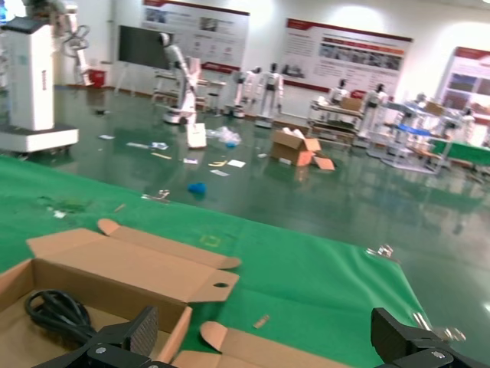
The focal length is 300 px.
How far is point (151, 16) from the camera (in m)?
7.220
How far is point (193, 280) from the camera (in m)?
0.480
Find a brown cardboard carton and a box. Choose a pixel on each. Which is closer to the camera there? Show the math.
Brown cardboard carton: pixel (242, 349), depth ≈ 40.4 cm
Box: pixel (292, 149), depth ≈ 430.5 cm
Comparison: 40.4 < 430.5
Closer: brown cardboard carton
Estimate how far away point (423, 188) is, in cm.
476.1
